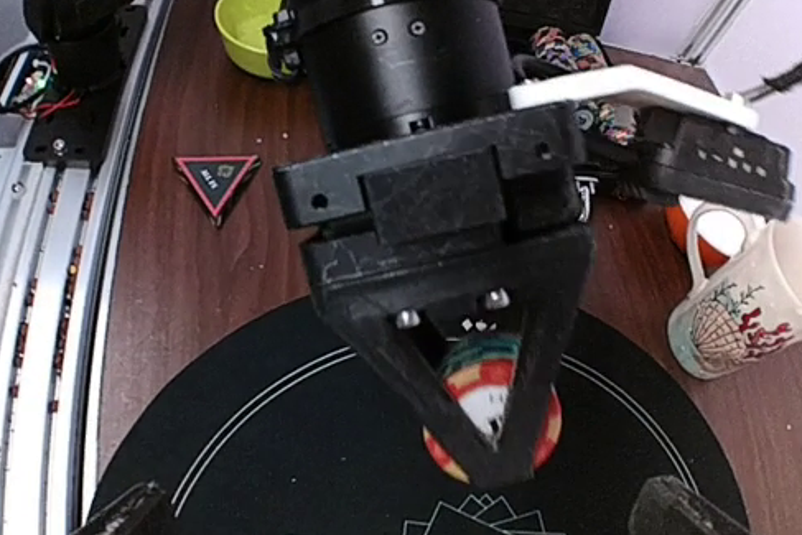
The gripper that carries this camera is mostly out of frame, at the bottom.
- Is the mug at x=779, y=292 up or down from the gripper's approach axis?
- For pointing at the mug at x=779, y=292, the required vertical shift in the gripper's frame is down.
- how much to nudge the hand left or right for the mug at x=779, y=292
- The side-to-side move that centers the gripper on the mug at x=779, y=292 is 25.6 centimetres right.
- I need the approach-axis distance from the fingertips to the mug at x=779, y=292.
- Counting only the direction the gripper points, the mug at x=779, y=292 is ahead of the jaw tips by 20.9 centimetres.
